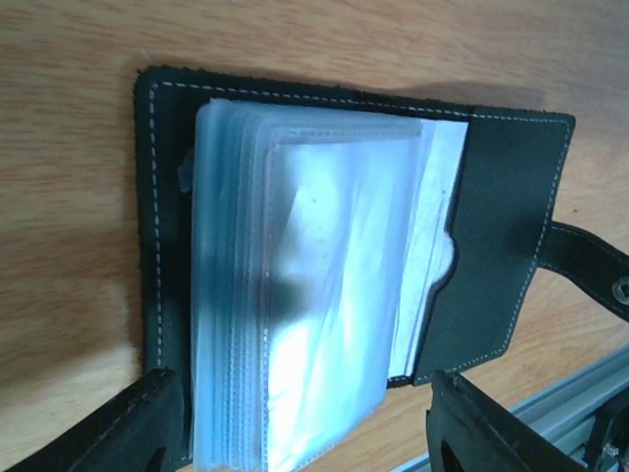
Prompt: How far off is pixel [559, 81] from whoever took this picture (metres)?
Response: Around 0.185 metres.

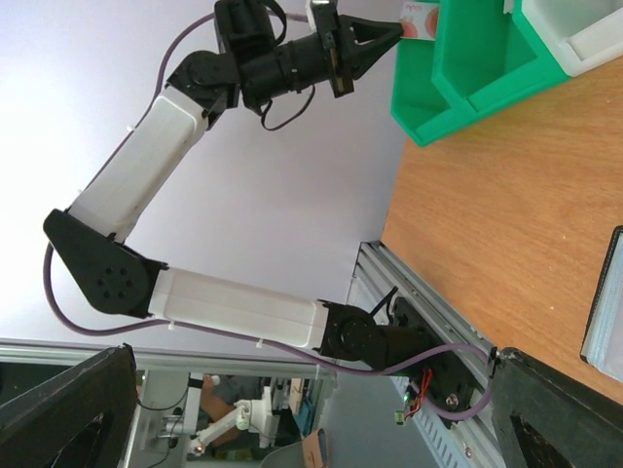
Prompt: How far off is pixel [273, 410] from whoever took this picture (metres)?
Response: Around 1.339 metres.

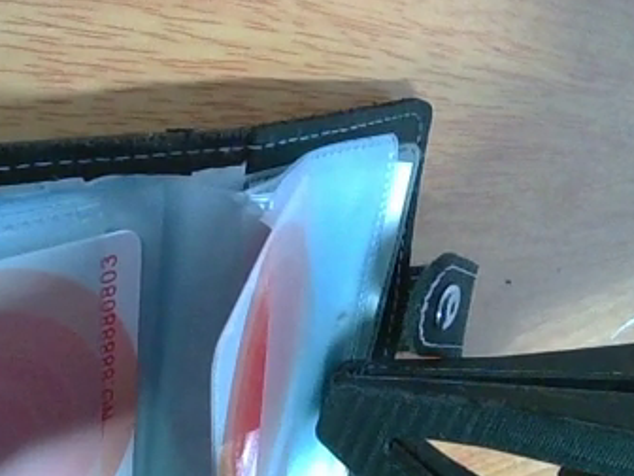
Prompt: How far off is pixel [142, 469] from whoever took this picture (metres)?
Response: Around 0.124 metres.

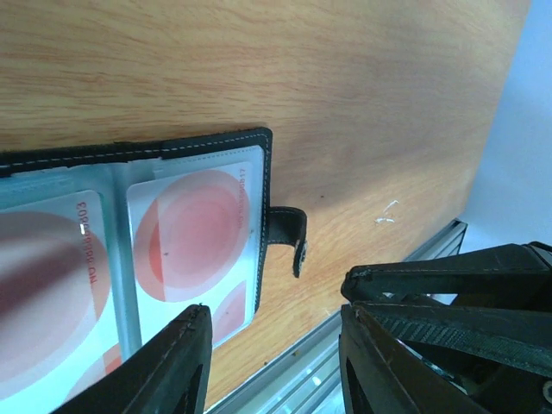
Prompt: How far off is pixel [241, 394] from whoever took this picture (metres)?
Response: Around 0.229 metres.

